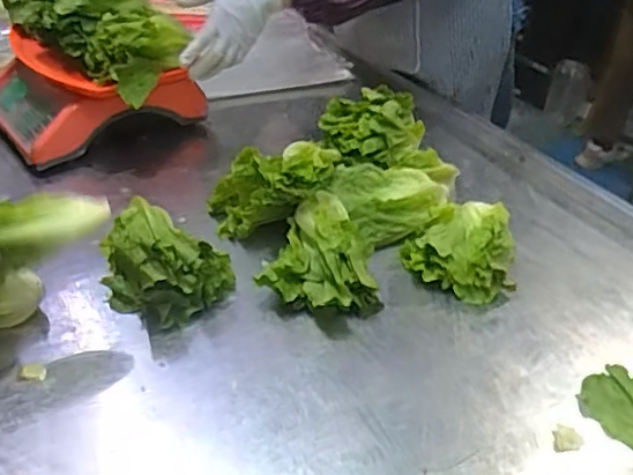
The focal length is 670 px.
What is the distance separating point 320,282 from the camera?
766 millimetres

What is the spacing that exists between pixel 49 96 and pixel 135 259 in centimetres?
42.8

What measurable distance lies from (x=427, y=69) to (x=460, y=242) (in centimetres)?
51.5

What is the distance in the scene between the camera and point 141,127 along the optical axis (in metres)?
1.050

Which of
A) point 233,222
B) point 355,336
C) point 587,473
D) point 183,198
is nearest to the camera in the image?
point 587,473

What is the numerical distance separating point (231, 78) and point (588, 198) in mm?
665

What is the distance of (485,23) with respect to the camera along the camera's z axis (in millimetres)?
1155

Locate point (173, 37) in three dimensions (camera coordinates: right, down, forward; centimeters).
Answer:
(-20.6, -28.8, 95.7)

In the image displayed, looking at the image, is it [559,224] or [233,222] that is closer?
[233,222]

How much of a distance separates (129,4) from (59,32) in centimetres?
11.2

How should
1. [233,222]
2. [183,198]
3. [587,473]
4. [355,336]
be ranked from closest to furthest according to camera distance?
1. [587,473]
2. [355,336]
3. [233,222]
4. [183,198]

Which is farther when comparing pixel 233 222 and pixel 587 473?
pixel 233 222

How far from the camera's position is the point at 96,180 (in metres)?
0.937

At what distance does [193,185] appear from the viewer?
98.8 centimetres

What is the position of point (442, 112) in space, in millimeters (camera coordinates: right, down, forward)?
(228, -227, 1257)

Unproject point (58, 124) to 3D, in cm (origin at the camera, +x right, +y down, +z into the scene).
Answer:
(-36.6, -16.1, 92.4)

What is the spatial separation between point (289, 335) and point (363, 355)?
8.3 cm

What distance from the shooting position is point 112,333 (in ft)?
2.351

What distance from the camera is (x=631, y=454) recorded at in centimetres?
66.1

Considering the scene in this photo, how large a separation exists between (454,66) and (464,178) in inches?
9.86

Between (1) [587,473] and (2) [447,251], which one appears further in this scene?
(2) [447,251]

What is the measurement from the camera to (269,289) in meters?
0.777

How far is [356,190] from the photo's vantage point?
2.934ft
